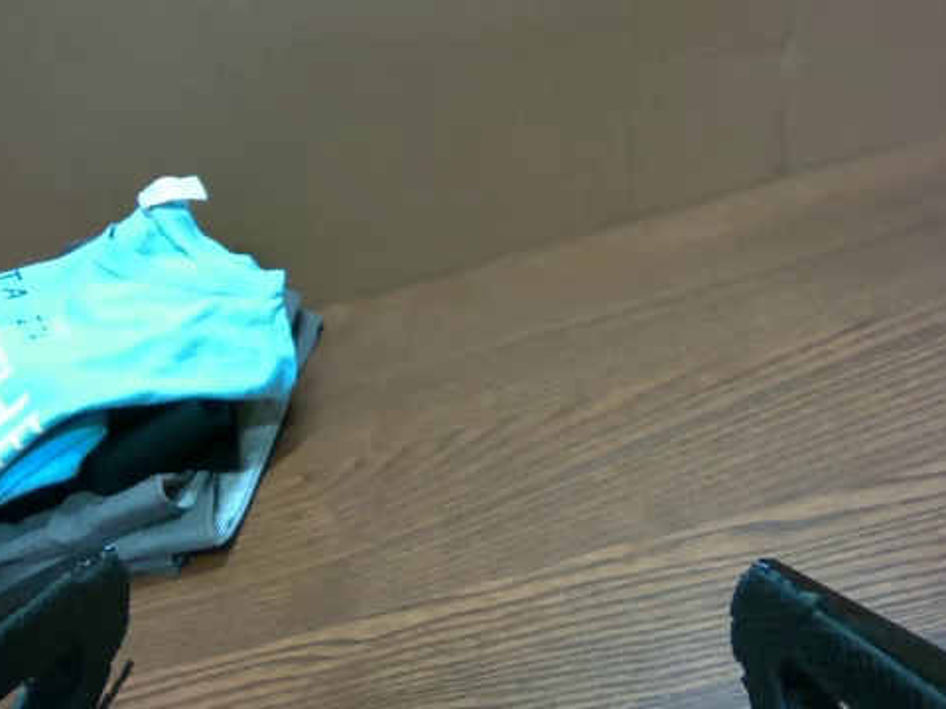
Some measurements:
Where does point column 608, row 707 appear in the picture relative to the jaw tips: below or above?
Point column 608, row 707 appears below the jaw tips in the picture.

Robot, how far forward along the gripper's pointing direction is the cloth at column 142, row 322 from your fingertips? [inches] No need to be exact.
Around 11 inches to go.

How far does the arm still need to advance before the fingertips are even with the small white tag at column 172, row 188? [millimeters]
I'd say 393 millimeters.

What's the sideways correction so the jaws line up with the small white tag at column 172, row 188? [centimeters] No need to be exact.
From here, 19 centimeters left.

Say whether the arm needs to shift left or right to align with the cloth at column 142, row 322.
Left.

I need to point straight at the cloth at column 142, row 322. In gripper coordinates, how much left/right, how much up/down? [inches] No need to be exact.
Shift 7 inches left and 3 inches down.

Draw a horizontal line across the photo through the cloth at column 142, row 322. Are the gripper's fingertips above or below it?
The gripper's fingertips appear below the cloth at column 142, row 322 in the photo.

